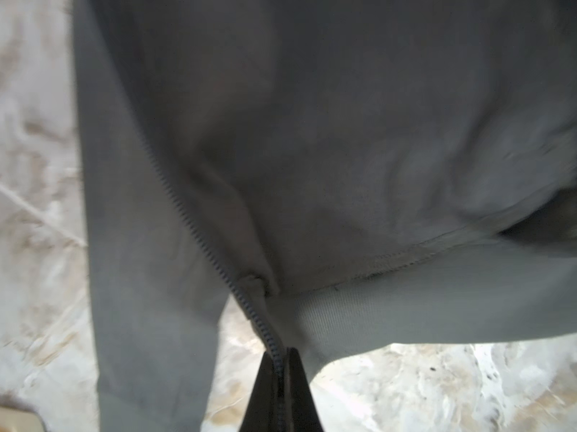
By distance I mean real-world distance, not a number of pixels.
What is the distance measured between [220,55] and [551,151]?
154 mm

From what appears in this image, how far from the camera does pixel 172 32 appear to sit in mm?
136

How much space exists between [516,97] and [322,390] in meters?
0.177

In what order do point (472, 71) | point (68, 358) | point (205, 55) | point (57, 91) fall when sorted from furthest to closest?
1. point (68, 358)
2. point (57, 91)
3. point (205, 55)
4. point (472, 71)

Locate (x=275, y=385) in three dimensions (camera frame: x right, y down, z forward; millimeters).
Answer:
(-4, 49, 72)

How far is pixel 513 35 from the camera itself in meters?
0.102

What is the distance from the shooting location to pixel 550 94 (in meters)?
0.101

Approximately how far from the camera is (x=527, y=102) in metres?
0.103

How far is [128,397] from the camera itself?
19.7 centimetres

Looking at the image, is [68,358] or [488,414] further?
[68,358]

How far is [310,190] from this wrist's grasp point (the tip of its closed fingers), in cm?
7.9

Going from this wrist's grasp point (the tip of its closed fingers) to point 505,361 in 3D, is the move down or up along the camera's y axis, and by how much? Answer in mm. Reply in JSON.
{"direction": "down", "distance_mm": 18}

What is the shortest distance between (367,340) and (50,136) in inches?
10.40

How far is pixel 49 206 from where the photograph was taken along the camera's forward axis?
19.1cm

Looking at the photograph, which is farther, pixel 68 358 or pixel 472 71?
pixel 68 358

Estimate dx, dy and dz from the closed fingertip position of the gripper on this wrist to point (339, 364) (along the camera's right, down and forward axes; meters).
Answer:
(0.037, 0.033, 0.060)

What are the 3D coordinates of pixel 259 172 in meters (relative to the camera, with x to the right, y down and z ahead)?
(-0.017, -0.022, 0.136)

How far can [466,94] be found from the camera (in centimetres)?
10.8

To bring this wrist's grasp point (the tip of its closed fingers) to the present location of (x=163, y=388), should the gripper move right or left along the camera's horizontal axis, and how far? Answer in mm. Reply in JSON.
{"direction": "left", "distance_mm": 96}

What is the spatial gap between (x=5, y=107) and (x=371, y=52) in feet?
0.900

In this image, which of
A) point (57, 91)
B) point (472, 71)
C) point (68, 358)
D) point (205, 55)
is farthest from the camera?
point (68, 358)

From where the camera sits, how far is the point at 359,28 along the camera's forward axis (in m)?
0.115

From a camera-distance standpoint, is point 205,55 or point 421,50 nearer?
point 421,50

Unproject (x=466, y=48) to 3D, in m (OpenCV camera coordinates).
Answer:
(0.073, -0.064, 0.106)

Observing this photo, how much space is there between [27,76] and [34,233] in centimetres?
11.7

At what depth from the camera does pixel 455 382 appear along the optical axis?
0.455ft

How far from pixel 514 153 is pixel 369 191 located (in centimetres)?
5.8
